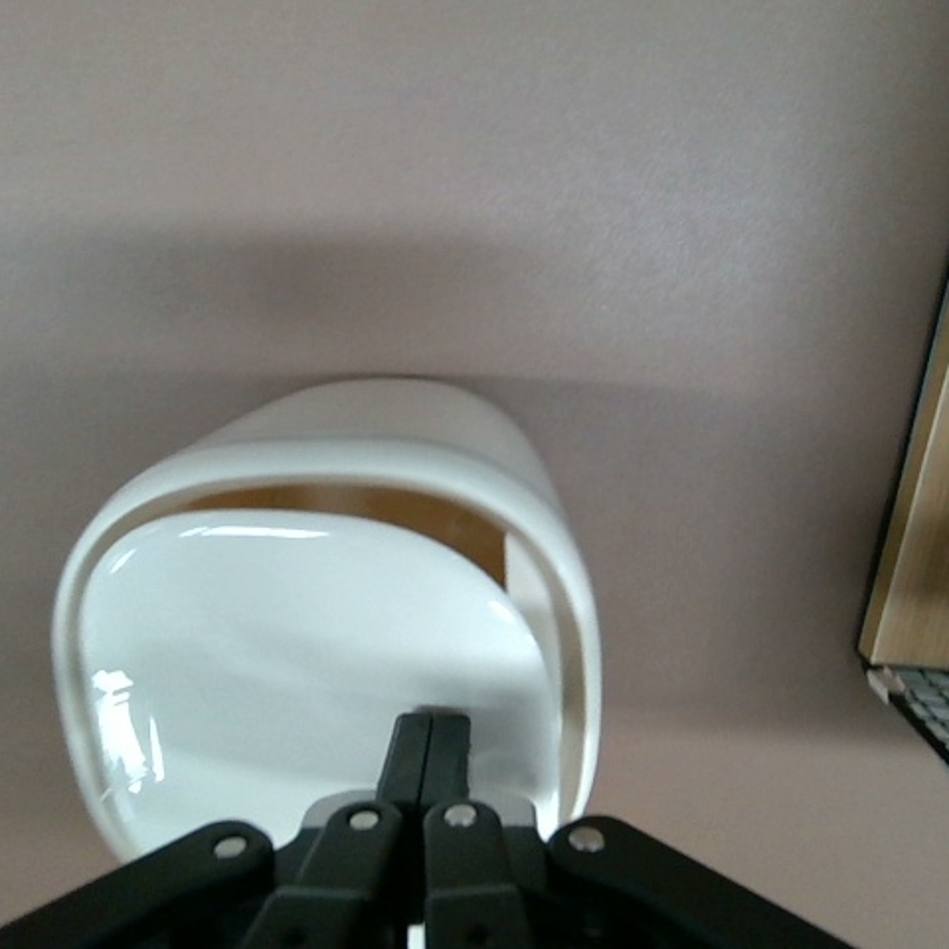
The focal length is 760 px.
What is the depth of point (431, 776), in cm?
12.6
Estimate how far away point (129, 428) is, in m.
0.30
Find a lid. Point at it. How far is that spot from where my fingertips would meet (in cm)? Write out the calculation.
Where the fingertips would meet: pixel (439, 738), depth ≈ 15.5 cm
Lid: pixel (256, 647), depth ≈ 17.6 cm
Forward = object depth − fingertip depth = 17.6 − 15.5 = 2.1 cm
Right of the fingertips ≈ -4.4 cm
Down from the fingertips ≈ -1.4 cm
Total distance = √(forward² + right² + down²) = √(2.1² + (-4.4)² + (-1.4)²) = 5.1 cm
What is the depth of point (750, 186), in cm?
27.7
